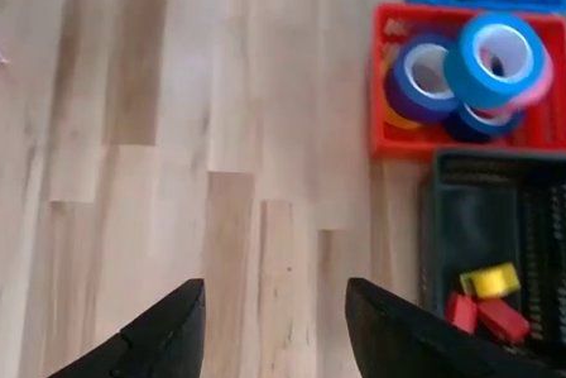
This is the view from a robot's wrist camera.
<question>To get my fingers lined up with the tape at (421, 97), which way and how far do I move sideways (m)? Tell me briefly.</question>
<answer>Close to 0.120 m right.</answer>
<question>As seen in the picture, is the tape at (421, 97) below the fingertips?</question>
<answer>No.</answer>
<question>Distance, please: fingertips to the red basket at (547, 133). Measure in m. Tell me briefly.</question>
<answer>Around 0.320 m to the red basket at (547, 133).</answer>
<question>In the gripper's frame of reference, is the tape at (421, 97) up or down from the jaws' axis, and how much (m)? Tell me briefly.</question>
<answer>Move the gripper 0.038 m up.</answer>
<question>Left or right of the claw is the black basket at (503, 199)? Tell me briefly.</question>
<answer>right</answer>
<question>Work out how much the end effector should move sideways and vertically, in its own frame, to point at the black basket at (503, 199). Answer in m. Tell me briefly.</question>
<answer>Move 0.206 m right and 0.043 m down.</answer>
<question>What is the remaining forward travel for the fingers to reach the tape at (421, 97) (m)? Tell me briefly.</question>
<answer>Approx. 0.216 m.</answer>
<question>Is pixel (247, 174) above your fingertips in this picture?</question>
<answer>Yes.</answer>
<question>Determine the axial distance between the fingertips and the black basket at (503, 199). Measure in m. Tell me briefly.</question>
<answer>Roughly 0.227 m ahead of the tips.</answer>
